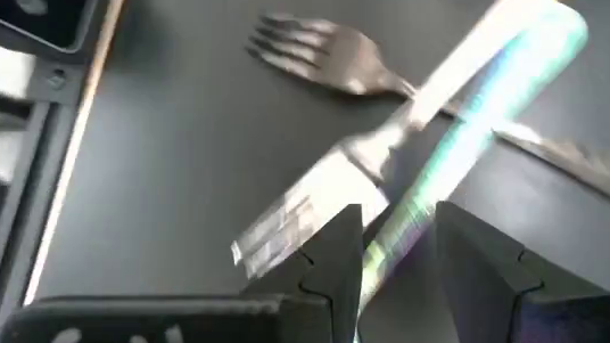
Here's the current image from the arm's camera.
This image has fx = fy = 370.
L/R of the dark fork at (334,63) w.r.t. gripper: Left
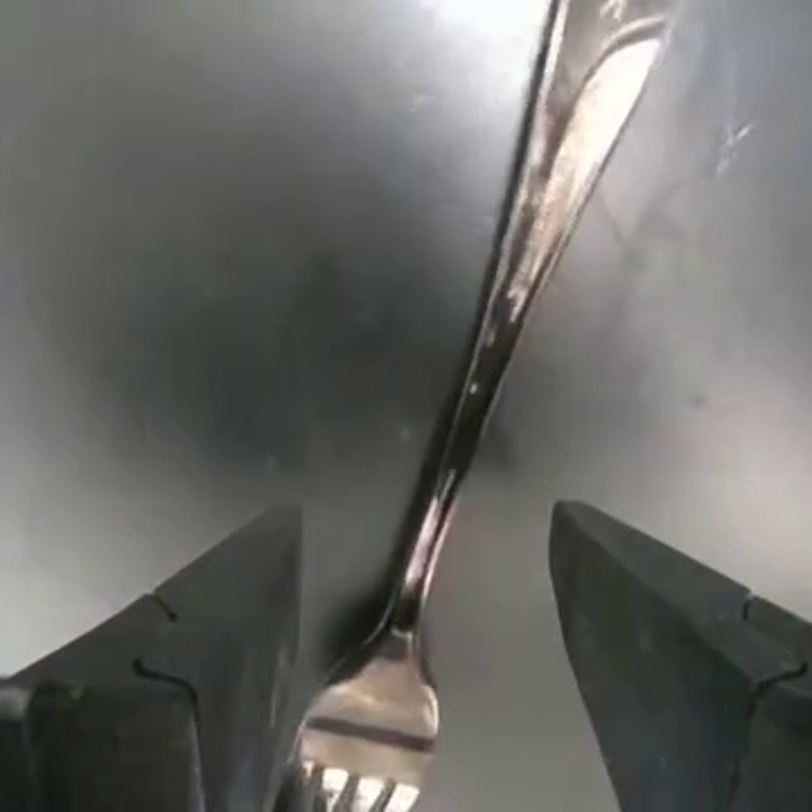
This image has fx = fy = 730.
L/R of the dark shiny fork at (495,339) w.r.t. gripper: Right
